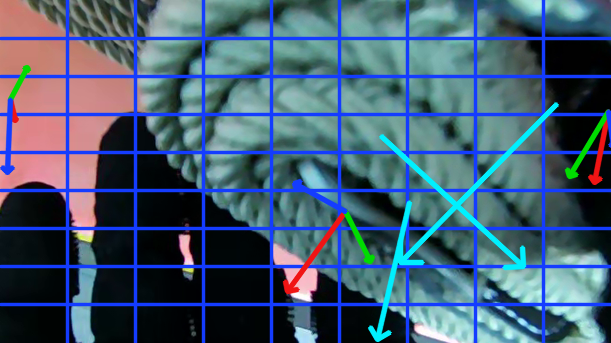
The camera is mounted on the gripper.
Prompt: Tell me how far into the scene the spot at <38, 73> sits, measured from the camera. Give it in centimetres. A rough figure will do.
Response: approximately 13 centimetres

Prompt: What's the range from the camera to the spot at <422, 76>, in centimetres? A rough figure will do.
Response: approximately 6 centimetres

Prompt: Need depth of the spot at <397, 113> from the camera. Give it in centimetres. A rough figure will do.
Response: approximately 7 centimetres

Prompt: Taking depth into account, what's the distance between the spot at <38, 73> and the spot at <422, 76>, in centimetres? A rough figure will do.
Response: approximately 11 centimetres

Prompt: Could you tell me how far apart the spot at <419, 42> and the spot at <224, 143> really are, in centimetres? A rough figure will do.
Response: approximately 3 centimetres

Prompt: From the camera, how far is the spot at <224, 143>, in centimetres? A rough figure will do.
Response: approximately 7 centimetres

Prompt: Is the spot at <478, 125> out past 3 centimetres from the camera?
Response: yes

